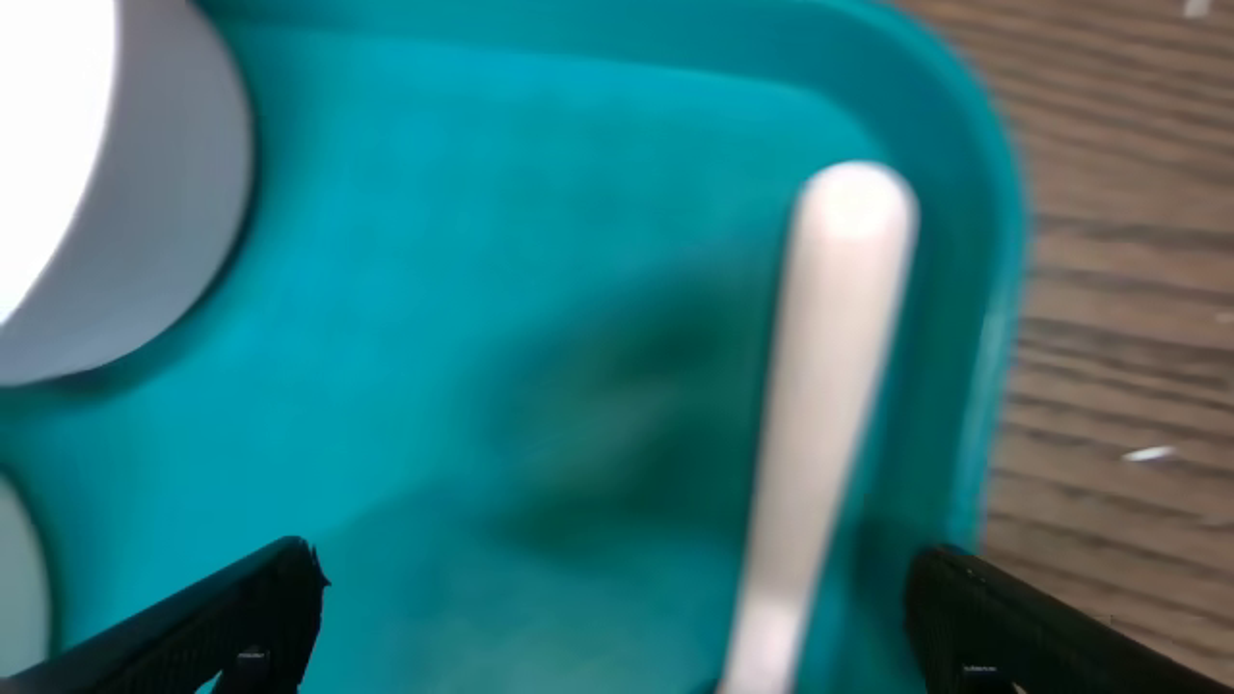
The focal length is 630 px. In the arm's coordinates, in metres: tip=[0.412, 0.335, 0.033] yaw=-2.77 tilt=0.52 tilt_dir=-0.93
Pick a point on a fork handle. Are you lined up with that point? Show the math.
Fork handle: pixel (820, 367)
Where the gripper would land: (636, 526)
Error right in the picture ≈ 0.036 m
Error up in the picture ≈ 0.033 m
Picture right, in the arm's axes = (cos(yaw), sin(yaw)) = (cos(-2.77), sin(-2.77)) = (-0.932, -0.363)
Picture up, in the arm's axes = (-sin(yaw), cos(yaw)) = (0.363, -0.932)
Move = error right × picture right + error up × picture up = 0.036 × (-0.932, -0.363) + 0.033 × (0.363, -0.932) = (-0.022, -0.044) m
Target = tip + move = (0.412, 0.335) + (-0.022, -0.044) = (0.390, 0.291) m
Distance to move = √((-0.022)² + (-0.044)²) = 0.049 m
Lined up (within 0.02 m)? 0.049 ≥ 0.02, so no
